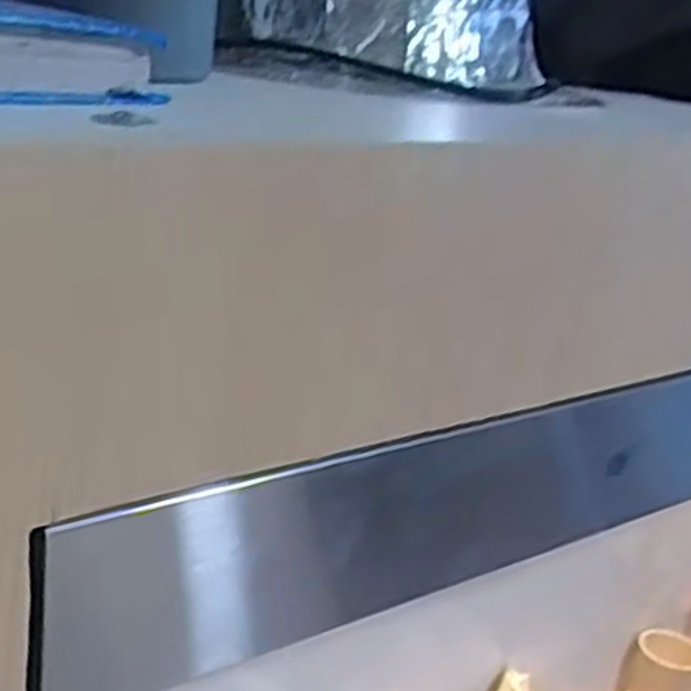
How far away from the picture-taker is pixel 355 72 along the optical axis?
0.502 m

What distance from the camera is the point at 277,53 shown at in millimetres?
519

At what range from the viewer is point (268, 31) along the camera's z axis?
524 mm

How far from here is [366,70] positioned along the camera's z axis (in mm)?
503

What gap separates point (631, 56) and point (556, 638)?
3.026 ft

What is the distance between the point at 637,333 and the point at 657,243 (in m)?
0.041

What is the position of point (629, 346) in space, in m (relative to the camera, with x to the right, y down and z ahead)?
(0.123, 0.001, 0.468)

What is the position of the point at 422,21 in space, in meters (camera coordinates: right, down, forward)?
(0.035, -0.152, 0.503)

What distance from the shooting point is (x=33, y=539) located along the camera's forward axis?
0.302 metres

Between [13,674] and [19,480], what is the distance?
6.7cm

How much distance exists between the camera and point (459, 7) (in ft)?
1.672

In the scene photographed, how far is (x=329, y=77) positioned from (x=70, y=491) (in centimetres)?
26.9

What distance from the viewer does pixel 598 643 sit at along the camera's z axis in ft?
4.357

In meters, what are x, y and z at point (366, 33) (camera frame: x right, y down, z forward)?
(0.009, -0.147, 0.502)

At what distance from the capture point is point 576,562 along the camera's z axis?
4.358 feet

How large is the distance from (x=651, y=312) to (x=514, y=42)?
0.167 m

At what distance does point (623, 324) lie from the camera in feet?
1.537
